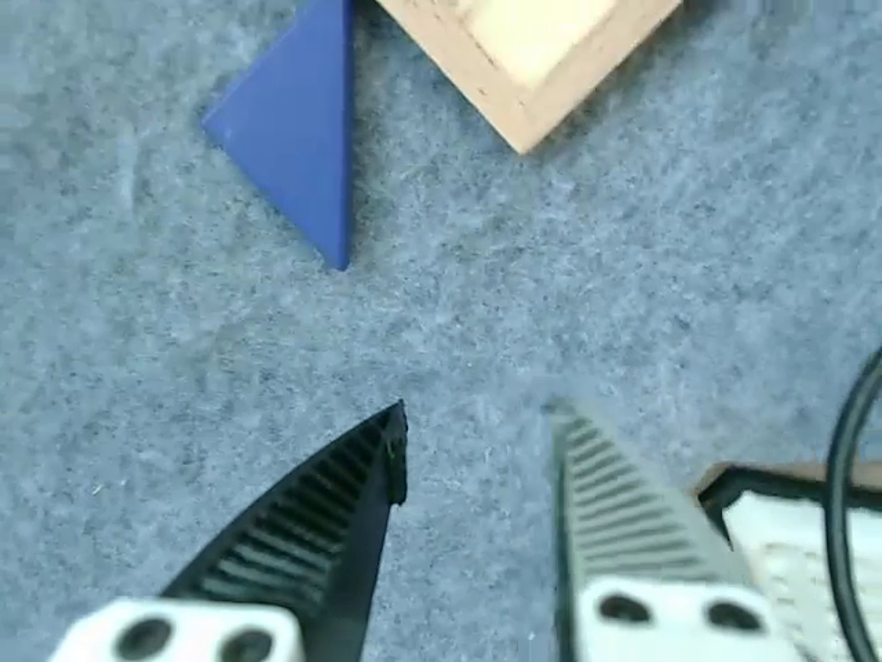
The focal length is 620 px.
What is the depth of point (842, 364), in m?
0.159
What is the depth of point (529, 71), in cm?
14.0
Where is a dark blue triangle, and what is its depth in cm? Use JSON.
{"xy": [298, 124], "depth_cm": 14.3}
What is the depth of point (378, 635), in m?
0.206
